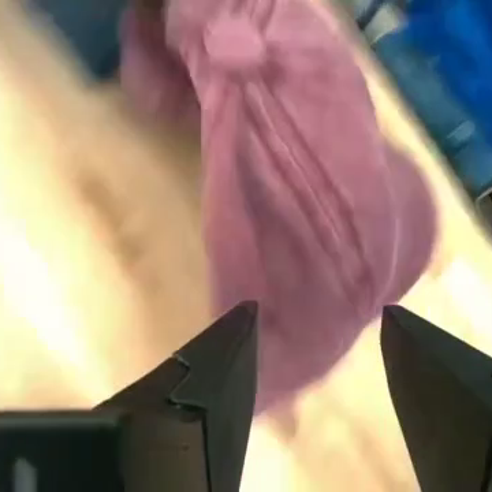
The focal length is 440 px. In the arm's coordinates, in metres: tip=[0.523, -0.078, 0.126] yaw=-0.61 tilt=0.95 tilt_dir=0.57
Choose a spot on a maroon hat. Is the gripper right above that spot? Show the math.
Maroon hat: pixel (320, 212)
Going straight down, the gripper lands at: (198, 400)
Gap right in the image ≈ 0.004 m
Gap up in the image ≈ 0.040 m
Image right, in the arm's axes = (cos(yaw), sin(yaw)) = (cos(-0.61), sin(-0.61)) = (0.820, -0.573)
Image up, in the arm's axes = (-sin(yaw), cos(yaw)) = (0.573, 0.820)
Move = gap right * image right + gap up * image up = 0.004 * (0.820, -0.573) + 0.040 * (0.573, 0.820) = (0.026, 0.031) m
New position = tip + move = (0.523, -0.078) + (0.026, 0.031) = (0.549, -0.047) m
Distance to move = sqrt(0.026^2 + 0.031^2) = 0.040 m
Lined up (within 0.02 m)? 0.040 >= 0.02, so no
